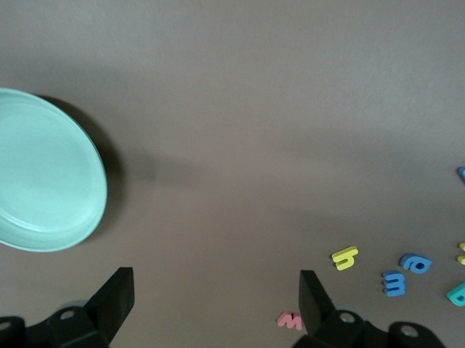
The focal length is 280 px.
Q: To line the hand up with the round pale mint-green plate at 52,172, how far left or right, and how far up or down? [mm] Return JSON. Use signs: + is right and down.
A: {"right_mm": -214, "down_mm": -52}
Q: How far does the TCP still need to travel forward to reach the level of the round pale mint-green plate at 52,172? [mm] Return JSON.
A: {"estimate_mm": 184}
